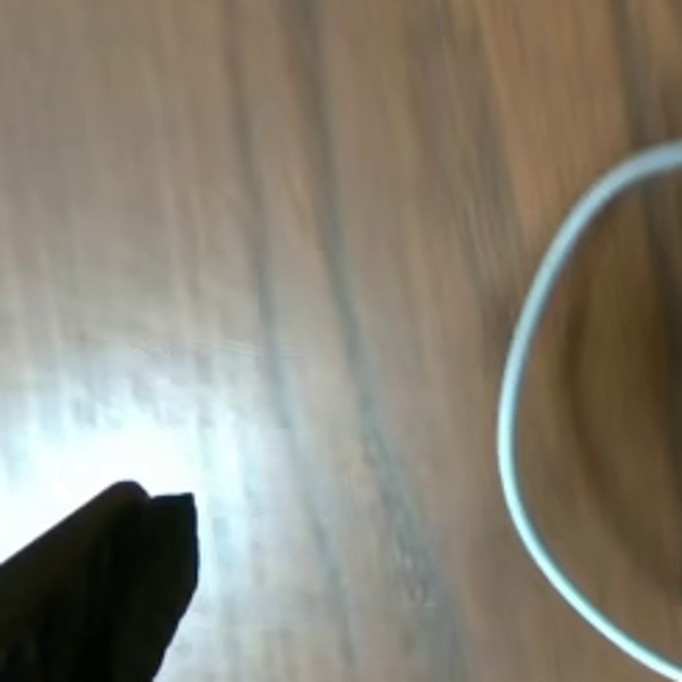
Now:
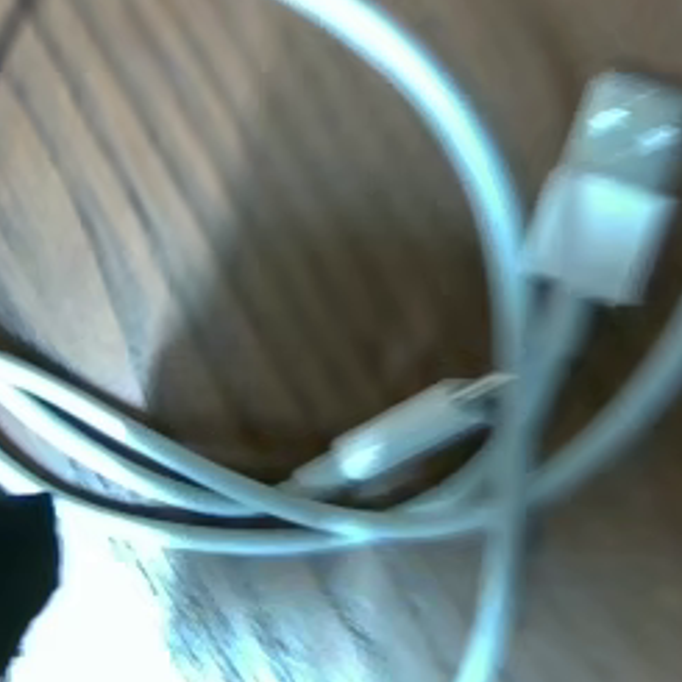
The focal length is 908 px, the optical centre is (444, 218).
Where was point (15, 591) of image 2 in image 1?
on the gripper
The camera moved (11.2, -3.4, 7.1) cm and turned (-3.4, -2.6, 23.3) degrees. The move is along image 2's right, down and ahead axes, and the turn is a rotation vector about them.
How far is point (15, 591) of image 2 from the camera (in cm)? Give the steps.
Match in image 1: it moves with the camera, so can't triangulate
Depth by eye ≈ 10.0 cm
